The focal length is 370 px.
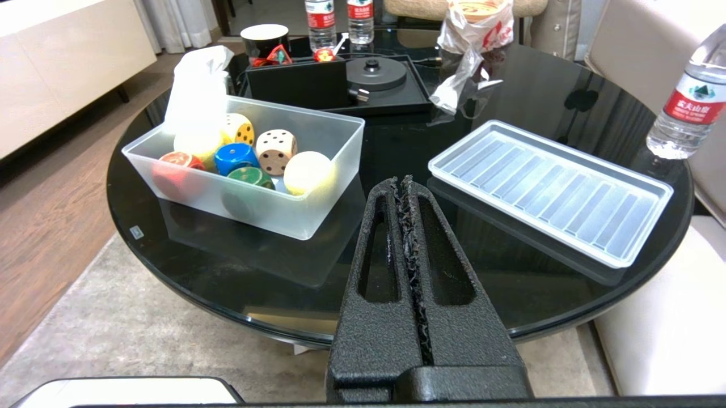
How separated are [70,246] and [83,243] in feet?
0.102

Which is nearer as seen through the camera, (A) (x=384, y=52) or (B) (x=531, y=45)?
(A) (x=384, y=52)

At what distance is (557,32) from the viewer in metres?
1.494

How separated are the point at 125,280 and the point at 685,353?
1.169 metres

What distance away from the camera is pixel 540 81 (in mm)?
749

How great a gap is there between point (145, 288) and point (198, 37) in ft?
5.985

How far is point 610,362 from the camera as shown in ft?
2.289

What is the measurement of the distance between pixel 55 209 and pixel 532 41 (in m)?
1.880

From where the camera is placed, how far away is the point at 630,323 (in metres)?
0.684

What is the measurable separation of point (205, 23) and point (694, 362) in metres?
2.538

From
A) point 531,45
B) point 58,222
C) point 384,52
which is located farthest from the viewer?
point 531,45

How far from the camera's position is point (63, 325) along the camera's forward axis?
0.826 m

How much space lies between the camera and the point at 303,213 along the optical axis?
1.275ft

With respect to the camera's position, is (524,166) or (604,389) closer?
(524,166)

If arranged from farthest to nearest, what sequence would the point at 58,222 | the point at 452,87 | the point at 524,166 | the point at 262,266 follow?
the point at 58,222, the point at 452,87, the point at 524,166, the point at 262,266

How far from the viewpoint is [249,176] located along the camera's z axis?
0.437 metres

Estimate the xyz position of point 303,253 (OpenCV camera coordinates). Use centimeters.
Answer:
(-6.8, 5.8, 41.8)

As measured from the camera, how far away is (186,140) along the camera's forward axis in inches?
19.17

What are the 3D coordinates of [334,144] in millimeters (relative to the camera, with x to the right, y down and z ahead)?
(-41, -79, 513)

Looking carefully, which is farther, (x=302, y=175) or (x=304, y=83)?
(x=304, y=83)

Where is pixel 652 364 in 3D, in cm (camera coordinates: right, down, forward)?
(48.8, 27.8, 62.5)

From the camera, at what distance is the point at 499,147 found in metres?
0.565

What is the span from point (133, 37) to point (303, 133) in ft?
5.167
